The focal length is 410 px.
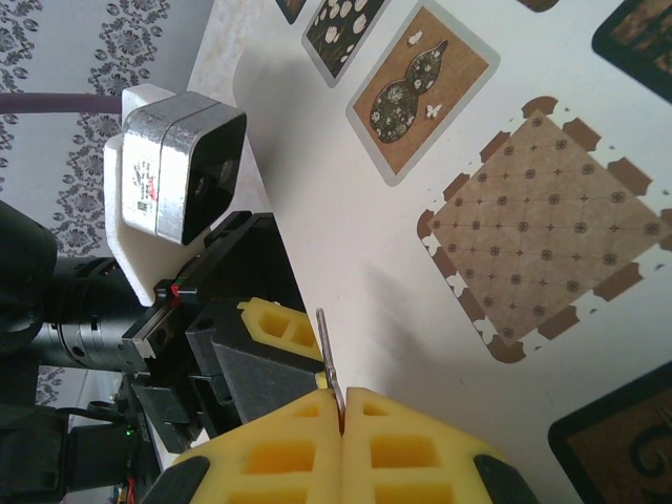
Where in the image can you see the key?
(327, 352)

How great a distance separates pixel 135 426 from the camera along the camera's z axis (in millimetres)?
458

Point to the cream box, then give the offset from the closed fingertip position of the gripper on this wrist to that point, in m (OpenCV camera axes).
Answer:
(347,210), offset (0.003, -0.049, 0.028)

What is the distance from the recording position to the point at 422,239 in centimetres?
9.7

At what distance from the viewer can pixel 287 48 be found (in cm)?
16.8

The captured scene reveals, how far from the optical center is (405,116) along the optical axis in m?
0.109

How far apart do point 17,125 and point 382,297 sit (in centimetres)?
62.8

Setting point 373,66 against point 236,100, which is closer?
point 373,66

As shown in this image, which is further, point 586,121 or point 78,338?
point 78,338

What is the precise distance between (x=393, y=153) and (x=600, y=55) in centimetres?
4.9

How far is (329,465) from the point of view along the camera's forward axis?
6.1cm

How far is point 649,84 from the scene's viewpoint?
0.221 ft

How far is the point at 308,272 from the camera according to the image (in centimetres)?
13.4

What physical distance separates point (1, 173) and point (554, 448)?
2.270 ft

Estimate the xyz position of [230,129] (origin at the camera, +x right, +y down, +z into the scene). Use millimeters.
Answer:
(-36, -43, 139)

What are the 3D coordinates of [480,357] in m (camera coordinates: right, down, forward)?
(0.029, 0.020, 0.081)

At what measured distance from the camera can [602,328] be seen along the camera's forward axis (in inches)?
2.59

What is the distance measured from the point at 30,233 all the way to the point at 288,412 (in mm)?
152

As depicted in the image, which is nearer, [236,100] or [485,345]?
[485,345]
